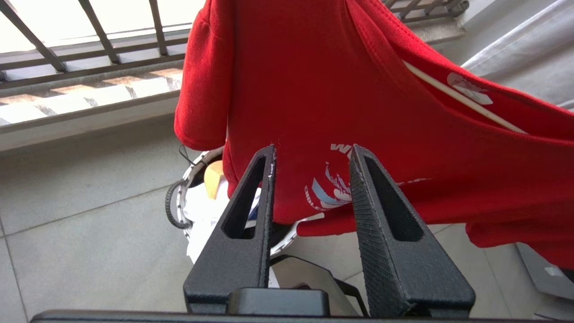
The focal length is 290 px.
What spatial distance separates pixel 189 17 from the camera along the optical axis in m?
0.894

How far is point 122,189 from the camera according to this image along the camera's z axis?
1082mm

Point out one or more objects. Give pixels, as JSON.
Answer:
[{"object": "laundry basket", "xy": [180, 204]}, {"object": "garment", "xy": [314, 89]}]

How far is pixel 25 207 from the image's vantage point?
0.971 metres

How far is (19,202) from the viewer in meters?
0.968

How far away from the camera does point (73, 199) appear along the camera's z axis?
40.29 inches
